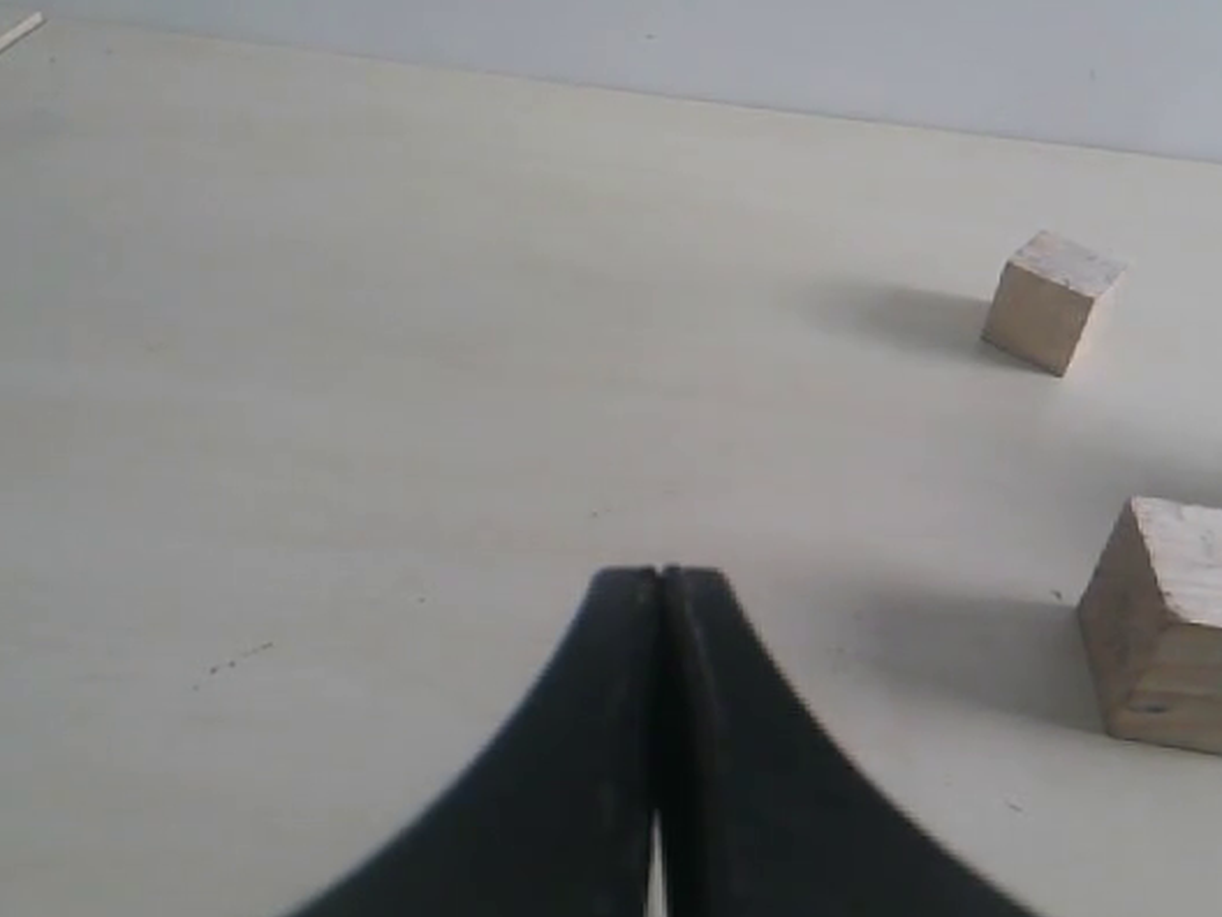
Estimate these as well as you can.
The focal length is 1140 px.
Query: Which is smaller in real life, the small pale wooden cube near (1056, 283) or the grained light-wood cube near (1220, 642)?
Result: the small pale wooden cube
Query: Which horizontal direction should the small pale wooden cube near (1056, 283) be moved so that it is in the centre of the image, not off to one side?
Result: left
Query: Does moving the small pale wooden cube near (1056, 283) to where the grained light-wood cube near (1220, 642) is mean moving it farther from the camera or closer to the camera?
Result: closer
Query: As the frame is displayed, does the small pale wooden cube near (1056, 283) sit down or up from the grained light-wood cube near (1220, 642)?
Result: up
